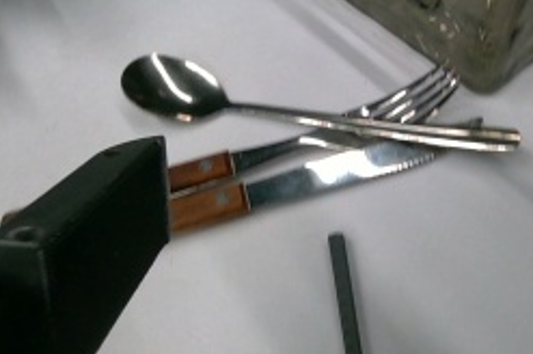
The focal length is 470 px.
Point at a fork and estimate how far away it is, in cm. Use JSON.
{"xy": [413, 104], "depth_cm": 21.2}
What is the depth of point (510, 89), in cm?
21.8
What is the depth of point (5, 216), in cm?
20.4
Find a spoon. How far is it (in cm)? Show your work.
Pixel: (173, 89)
Endpoints: (121, 77), (457, 148)
Apparent size = sqrt((457 - 121)^2 + (148 - 77)^2) = 343 px
True size: about 15.9 cm
Distance = focal length * true size / apparent size = 470 * 15.9 / 343 = 21.8 cm
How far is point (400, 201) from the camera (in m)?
0.19
